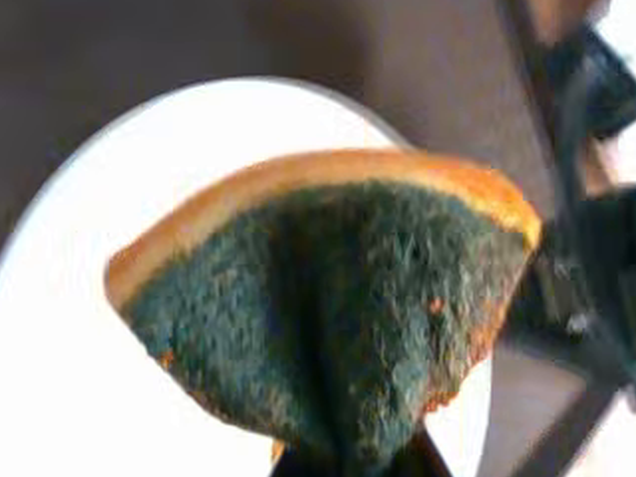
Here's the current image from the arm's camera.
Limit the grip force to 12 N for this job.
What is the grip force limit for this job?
12 N
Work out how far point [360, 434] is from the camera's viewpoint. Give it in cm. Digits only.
7.4
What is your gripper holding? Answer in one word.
sponge
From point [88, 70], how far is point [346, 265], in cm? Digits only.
15.4
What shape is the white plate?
round
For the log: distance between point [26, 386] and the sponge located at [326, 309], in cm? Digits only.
13.1
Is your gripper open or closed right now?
closed on an object
